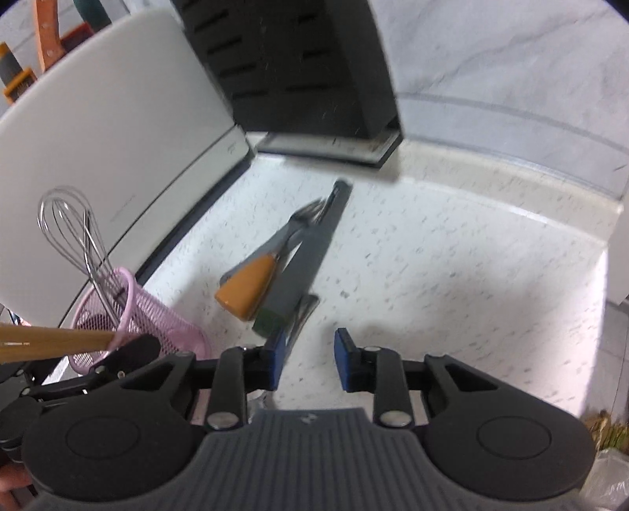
The vector from the grey utensil near 311,252 to the speckled white counter near 452,267 has a length of 11.6cm.
In camera coordinates, the fork near 303,224 has a depth of 26.9cm.
The holder near 130,315 lies at roughly 16.4cm from the camera.
From the look of it, the grey utensil near 311,252 is 24.7cm from the camera.
